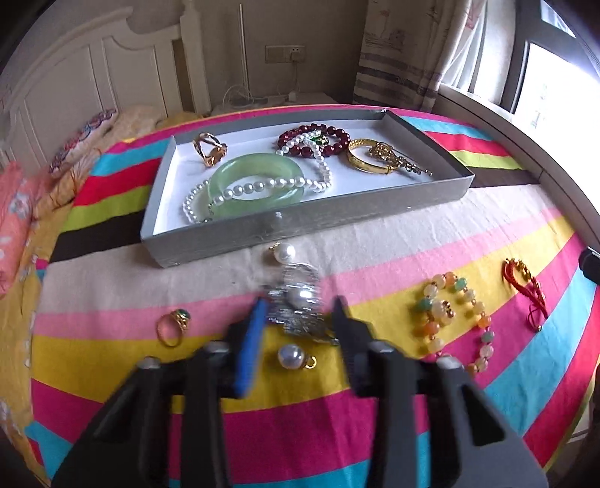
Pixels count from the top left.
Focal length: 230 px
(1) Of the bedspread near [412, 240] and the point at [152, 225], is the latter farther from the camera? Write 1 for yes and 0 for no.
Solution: 0
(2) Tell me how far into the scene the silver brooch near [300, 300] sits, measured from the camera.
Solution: 12.2 centimetres from the camera.
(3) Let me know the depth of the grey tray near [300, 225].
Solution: 15.4 centimetres, roughly.
